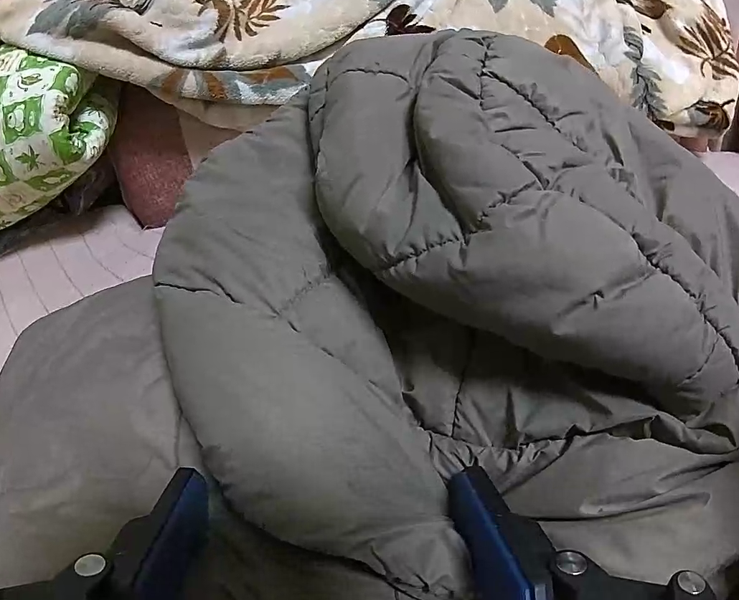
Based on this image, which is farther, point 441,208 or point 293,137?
point 293,137

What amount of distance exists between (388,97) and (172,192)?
35.4 cm

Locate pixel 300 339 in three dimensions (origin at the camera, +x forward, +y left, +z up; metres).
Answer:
(0.125, 0.020, -0.011)

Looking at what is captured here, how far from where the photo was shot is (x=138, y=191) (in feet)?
1.384

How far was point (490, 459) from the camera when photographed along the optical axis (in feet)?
0.384

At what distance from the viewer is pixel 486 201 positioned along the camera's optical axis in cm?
10.6

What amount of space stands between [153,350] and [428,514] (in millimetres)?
108

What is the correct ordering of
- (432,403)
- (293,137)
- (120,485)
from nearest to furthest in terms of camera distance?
(120,485)
(432,403)
(293,137)

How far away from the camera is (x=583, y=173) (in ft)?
0.374

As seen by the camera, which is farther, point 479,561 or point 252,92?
point 252,92

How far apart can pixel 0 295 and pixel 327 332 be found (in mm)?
396

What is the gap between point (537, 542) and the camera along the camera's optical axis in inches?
3.02

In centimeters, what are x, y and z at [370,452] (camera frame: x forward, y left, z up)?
(10.3, -0.1, -3.7)

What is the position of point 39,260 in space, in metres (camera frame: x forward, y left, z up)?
(0.363, 0.336, 0.053)

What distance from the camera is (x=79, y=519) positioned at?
0.093 meters

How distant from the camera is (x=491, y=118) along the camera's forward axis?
121mm

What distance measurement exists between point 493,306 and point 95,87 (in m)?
0.448

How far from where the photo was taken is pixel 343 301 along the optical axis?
0.138 meters

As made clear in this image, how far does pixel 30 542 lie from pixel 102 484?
3.1 centimetres

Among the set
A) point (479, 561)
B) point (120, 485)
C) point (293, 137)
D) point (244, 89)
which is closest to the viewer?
point (479, 561)

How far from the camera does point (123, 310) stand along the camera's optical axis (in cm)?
16.6

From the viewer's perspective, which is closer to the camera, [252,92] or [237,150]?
[237,150]

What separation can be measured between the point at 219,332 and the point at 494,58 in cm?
13.3
